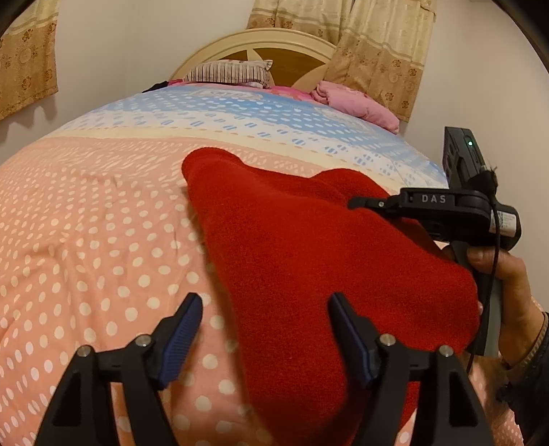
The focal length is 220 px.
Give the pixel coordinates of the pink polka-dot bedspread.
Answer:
(71, 245)

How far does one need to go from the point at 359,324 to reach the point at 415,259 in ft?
0.268

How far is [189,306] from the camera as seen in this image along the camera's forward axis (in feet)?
0.312

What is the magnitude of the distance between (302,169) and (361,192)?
0.474ft

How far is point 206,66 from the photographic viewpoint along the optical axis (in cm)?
122.8

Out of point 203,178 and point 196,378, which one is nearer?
point 196,378

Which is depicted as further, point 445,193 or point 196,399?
point 445,193

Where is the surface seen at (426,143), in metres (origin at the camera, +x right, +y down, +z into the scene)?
(1.490, -0.804, 1.706)

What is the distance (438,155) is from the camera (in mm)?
1745

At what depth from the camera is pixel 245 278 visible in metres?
0.107

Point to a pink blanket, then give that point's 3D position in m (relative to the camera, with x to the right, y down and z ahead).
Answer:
(356, 101), at (0.525, -0.777, 1.186)

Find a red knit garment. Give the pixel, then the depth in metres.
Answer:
(306,252), 0.123 metres

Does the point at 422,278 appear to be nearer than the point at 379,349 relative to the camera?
No

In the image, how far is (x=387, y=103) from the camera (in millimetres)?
1505

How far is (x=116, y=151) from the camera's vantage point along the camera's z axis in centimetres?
29.3

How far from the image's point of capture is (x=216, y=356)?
11.6 centimetres

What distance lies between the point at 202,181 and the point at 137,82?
2199 mm

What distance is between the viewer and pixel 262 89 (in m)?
1.309

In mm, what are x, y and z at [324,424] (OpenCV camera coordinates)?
(22, 80, 59)

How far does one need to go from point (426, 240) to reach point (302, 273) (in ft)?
0.435

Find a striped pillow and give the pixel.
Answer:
(230,72)
